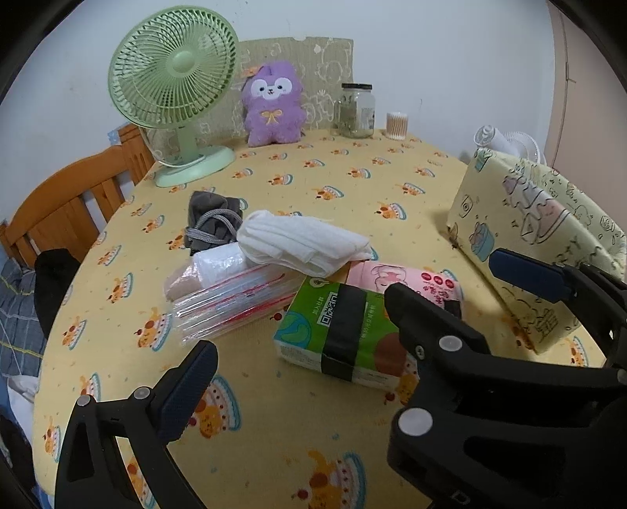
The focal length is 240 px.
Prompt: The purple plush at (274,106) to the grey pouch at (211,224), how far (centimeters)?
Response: About 39 centimeters apart.

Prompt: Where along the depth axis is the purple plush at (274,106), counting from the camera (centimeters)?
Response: Roughly 42 centimeters from the viewpoint.

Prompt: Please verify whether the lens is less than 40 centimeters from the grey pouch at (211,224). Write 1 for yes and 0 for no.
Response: 1

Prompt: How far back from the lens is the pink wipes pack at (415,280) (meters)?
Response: 0.17 meters.

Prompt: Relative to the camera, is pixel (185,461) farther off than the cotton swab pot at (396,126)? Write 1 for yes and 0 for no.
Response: 0

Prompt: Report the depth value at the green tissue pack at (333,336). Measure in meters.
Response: I'd estimate 0.12 meters.

